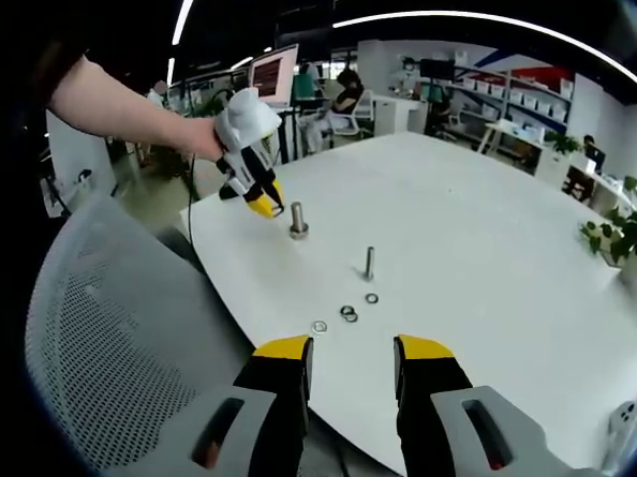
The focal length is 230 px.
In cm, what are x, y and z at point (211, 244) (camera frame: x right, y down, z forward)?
(-22.0, 1.3, 43.1)

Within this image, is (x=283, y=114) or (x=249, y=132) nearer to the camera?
(x=249, y=132)

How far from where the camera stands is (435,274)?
12.87 inches

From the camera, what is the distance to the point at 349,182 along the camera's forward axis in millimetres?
601

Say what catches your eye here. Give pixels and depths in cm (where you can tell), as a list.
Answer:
- thin bolt (369, 264): 31.8 cm
- bare forearm (123, 108)
- thick stud (298, 220): 40.7 cm

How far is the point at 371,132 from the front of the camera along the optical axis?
11.866 feet

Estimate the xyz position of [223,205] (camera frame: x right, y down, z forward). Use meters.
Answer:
(-0.251, -0.086, 0.557)

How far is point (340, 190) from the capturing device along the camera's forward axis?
22.41 inches

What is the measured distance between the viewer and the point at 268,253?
40.0cm

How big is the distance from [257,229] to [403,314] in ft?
1.055

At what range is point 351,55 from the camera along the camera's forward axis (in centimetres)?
427.6

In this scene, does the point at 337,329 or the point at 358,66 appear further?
the point at 358,66

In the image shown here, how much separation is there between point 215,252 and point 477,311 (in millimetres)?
467

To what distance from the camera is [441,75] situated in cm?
281.8

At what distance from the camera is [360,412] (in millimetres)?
187

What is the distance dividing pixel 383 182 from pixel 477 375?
0.520 meters

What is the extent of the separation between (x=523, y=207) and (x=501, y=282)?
39.0cm

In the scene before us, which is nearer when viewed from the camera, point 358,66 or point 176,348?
point 176,348
